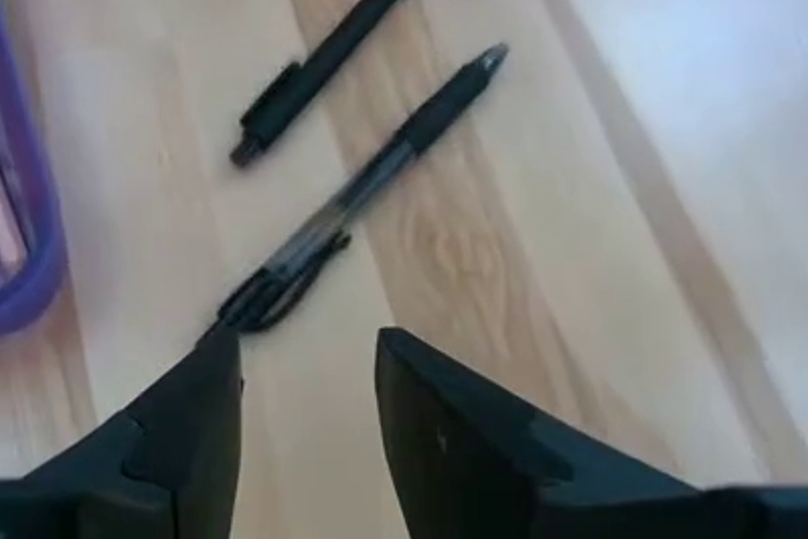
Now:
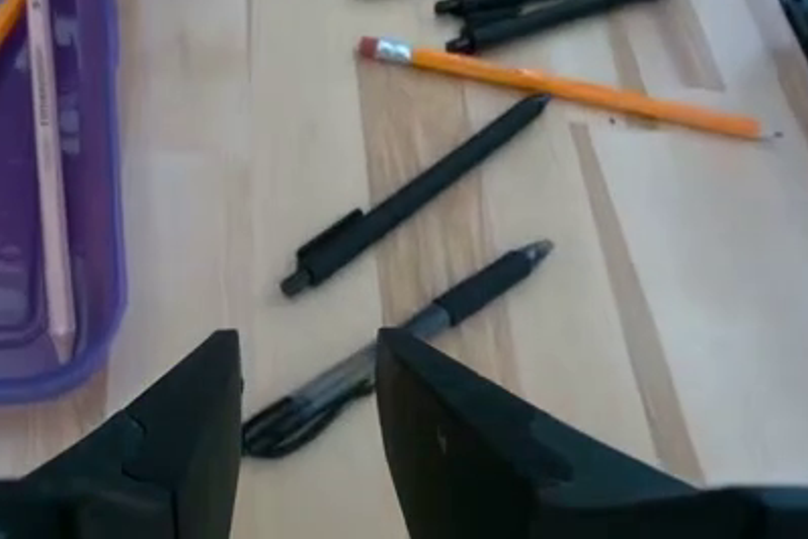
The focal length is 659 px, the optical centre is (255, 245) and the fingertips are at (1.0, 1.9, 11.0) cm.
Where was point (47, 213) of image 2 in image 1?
out of view
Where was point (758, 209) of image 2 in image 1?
out of view
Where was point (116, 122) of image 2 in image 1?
[10, 38]
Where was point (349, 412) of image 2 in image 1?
[329, 267]
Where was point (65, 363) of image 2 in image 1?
[23, 288]
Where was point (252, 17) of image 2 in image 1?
out of view
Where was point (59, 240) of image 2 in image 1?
out of view
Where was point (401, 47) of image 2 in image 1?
out of view
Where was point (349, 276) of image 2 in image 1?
[299, 131]
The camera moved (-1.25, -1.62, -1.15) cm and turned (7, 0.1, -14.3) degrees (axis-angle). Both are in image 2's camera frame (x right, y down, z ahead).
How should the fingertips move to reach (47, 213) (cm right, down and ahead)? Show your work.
In image 1: out of view, so can't triangulate
Estimated depth ~ 20.4 cm
Right of the camera = (x - centre x) * depth / focal length = (47 - 255) * 20.4 / 659 = -6.4 cm
Down from the camera = (y - centre y) * depth / focal length = (213 - 245) * 20.4 / 659 = -1.0 cm
From the fingertips = (right, down, depth) - fingertips = (-6.4, -1.0, 20.4) - (1.0, 1.9, 11.0) = (-7.4, -2.9, 9.4) cm
Between the fingers? no
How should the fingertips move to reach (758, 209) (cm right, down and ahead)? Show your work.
In image 1: out of view, so can't triangulate
Estimated depth ~ 26.7 cm
Right of the camera ~ 20.7 cm
Down from the camera ~ -1.5 cm
From the fingertips = (right, down, depth) - fingertips = (20.7, -1.5, 26.7) - (1.0, 1.9, 11.0) = (19.7, -3.4, 15.7) cm
Between the fingers? no
